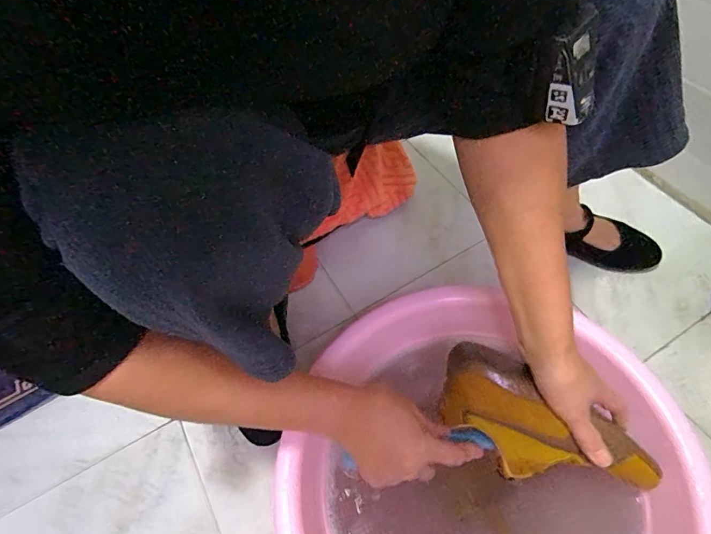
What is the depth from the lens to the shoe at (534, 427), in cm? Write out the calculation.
Edges: (449, 351), (658, 484)
Physical span across the line of sight ≈ 25.4 cm
Apparent span = √((658 - 449)² + (484 - 351)²) = 248 px
Focal length ≈ 420 px
Depth = focal length · physical span / apparent span = 420 · 25.4 / 248 = 43.0 cm
